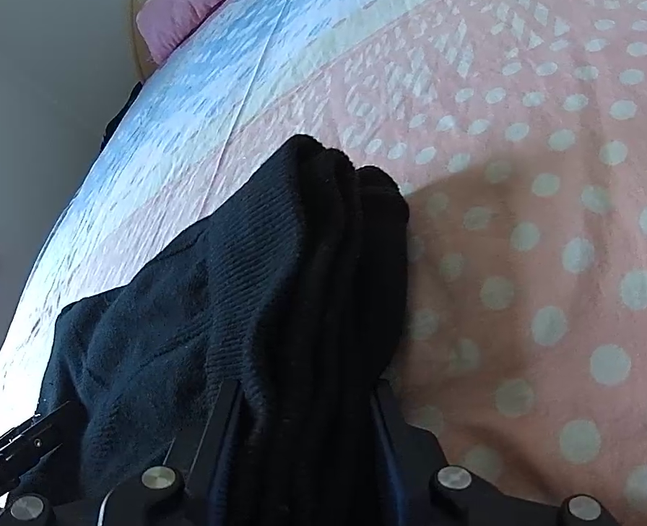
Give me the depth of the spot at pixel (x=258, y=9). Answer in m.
0.756 meters
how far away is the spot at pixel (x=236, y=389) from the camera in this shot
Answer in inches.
4.1 inches
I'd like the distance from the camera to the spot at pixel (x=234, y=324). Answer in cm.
12.1 centimeters
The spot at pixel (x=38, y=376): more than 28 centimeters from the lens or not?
yes
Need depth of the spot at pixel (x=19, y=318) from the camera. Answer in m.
0.683 meters
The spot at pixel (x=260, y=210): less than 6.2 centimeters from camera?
no
